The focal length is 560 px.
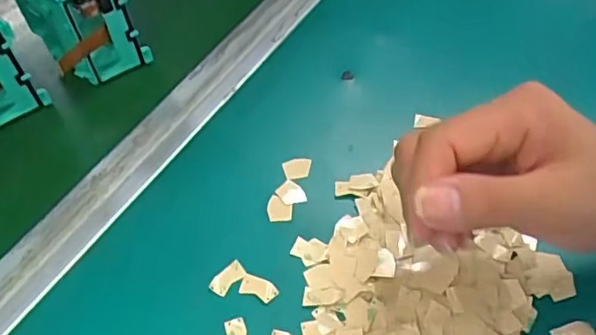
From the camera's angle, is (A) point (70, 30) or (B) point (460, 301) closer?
(B) point (460, 301)

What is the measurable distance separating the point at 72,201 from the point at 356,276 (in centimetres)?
17.5

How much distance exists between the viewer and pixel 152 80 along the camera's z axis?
0.421m

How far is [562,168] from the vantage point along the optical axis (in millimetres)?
210

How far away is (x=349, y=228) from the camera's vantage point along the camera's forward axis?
315 millimetres

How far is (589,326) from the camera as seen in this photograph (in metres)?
0.281

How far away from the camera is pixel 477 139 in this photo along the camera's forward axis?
0.710ft

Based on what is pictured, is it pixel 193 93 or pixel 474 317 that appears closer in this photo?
pixel 474 317

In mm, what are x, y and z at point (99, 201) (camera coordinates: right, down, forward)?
(-117, 20, 334)

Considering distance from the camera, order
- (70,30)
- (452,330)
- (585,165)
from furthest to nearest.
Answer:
(70,30) > (452,330) > (585,165)

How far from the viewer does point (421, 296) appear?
28.9 cm

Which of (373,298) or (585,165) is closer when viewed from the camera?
(585,165)

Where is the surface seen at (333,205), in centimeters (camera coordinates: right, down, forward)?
(2.1, 2.2, 33.1)

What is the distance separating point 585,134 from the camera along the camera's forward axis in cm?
21.9

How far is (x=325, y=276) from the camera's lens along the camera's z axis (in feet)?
0.987

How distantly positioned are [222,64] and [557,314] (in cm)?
26.2

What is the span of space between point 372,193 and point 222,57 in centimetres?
15.4

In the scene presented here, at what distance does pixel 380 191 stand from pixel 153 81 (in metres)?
0.200

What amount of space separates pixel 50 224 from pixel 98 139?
93mm

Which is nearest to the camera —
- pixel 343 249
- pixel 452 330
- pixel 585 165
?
pixel 585 165

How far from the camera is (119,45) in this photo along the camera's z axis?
1.272 ft

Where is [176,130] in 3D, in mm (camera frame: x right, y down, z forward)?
(-78, -24, 363)
